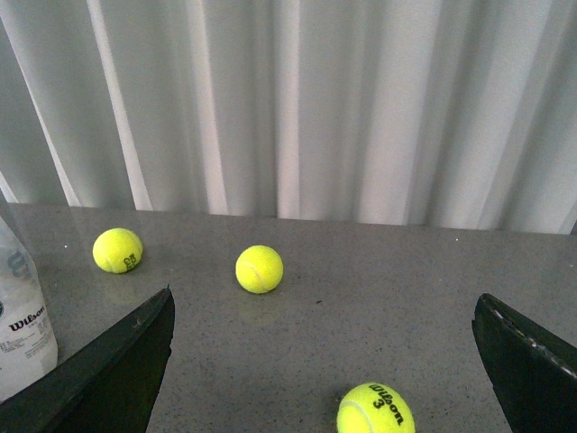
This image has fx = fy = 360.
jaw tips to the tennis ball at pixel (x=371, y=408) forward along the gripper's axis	10.8 centimetres
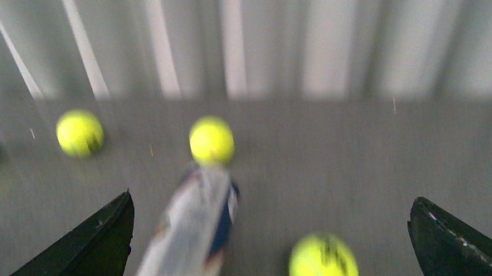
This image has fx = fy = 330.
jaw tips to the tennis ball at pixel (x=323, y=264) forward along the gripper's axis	13.1 centimetres
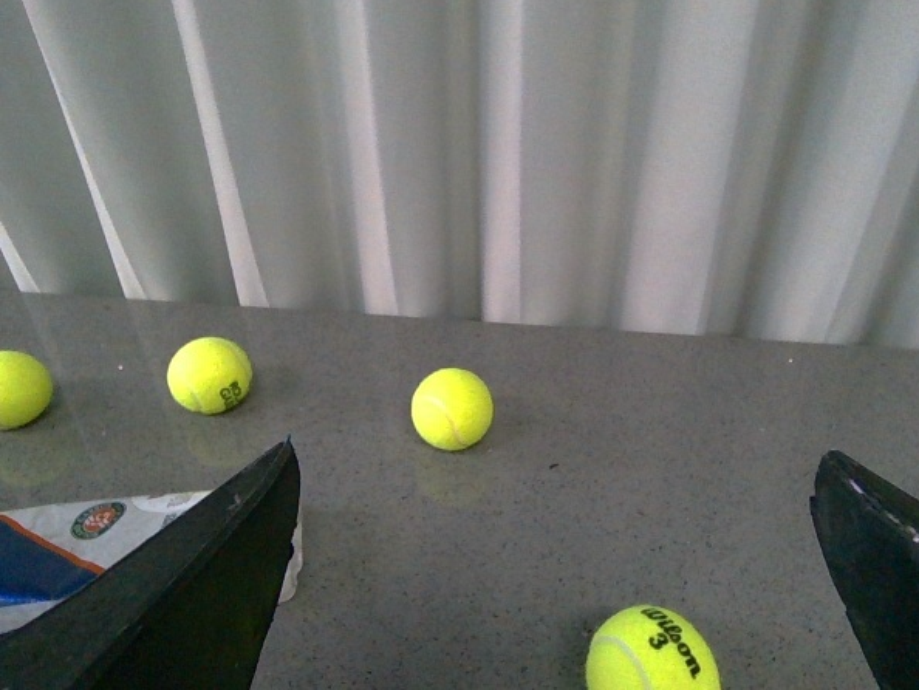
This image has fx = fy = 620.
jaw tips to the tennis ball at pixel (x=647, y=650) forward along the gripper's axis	10.6 centimetres
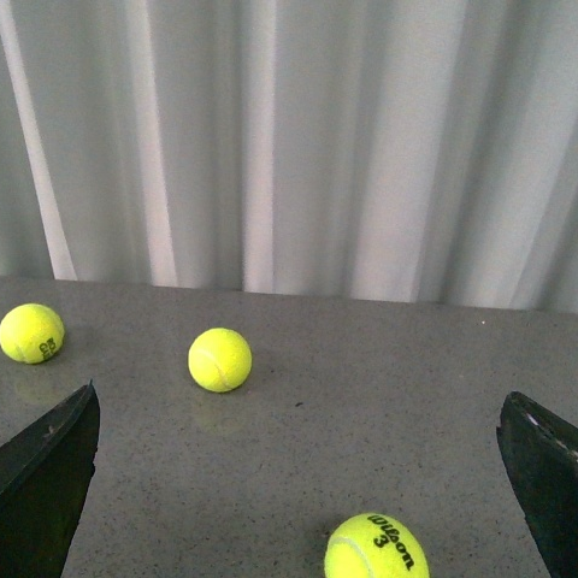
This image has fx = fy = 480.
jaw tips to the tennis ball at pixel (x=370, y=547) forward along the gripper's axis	10.5 centimetres
